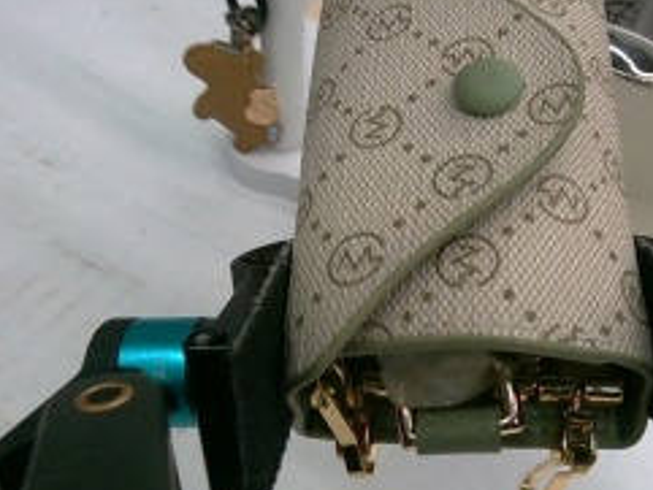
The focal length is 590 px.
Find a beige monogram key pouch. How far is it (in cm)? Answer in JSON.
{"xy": [467, 266], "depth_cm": 8.9}
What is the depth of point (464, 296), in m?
0.09
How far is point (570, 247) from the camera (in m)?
0.09
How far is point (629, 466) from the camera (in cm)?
24.0
